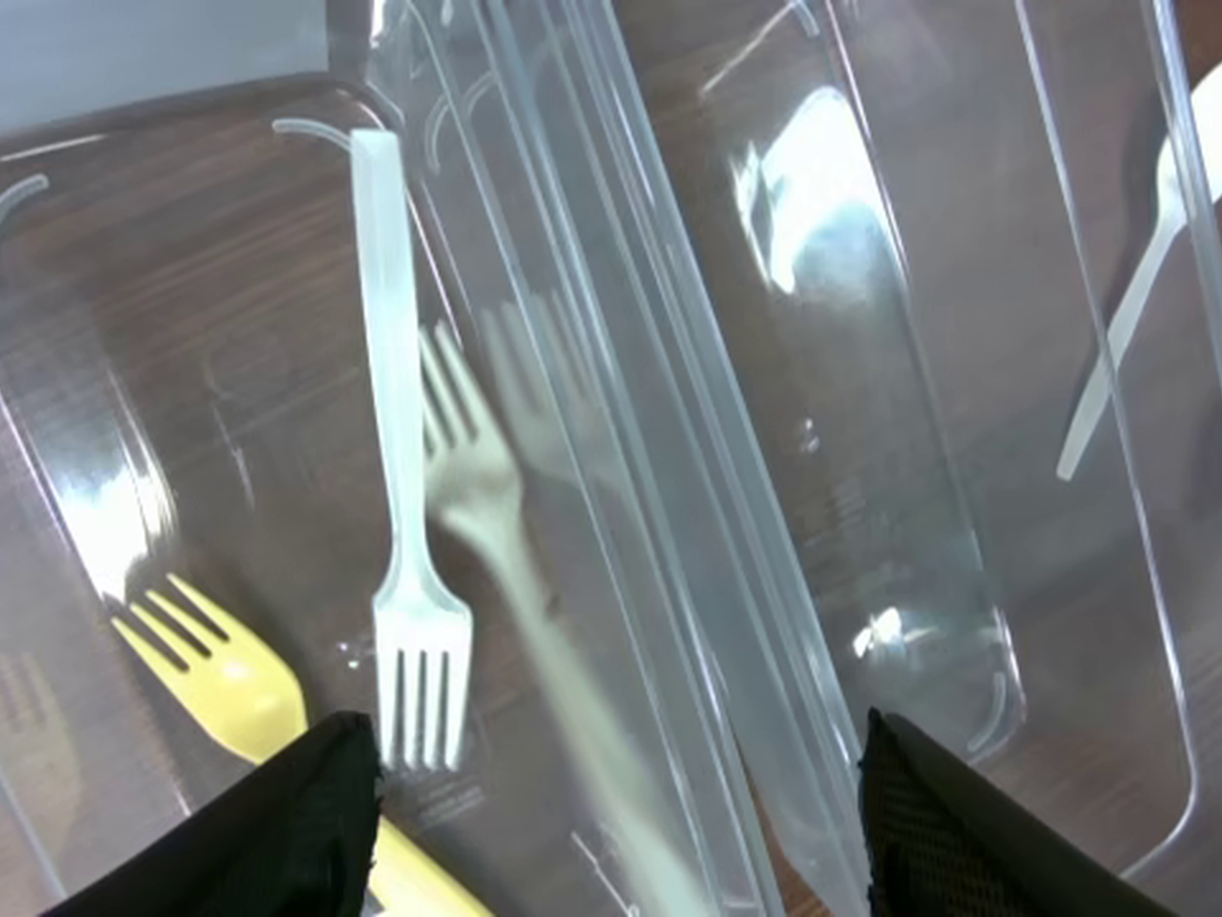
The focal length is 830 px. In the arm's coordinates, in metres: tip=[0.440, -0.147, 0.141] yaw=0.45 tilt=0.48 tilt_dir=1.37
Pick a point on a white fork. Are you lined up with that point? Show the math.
White fork: pixel (421, 615)
Spot straight below the gripper: (461, 537)
Error right in the image ≈ -0.012 m
Error up in the image ≈ -0.022 m
Image right, in the arm's axes = (cos(yaw), sin(yaw)) = (cos(0.45), sin(0.45)) = (0.900, 0.435)
Image up, in the arm's axes = (-sin(yaw), cos(yaw)) = (-0.435, 0.900)
Move = error right × image right + error up × image up = -0.012 × (0.900, 0.435) + (-0.022) × (-0.435, 0.900) = (-0.001, -0.025) m
New position = tip + move = (0.440, -0.147) + (-0.001, -0.025) = (0.439, -0.172) m
Length of the move = √((-0.001)² + (-0.025)²) = 0.025 m
Lined up (within 0.02 m)? 0.025 ≥ 0.02, so no
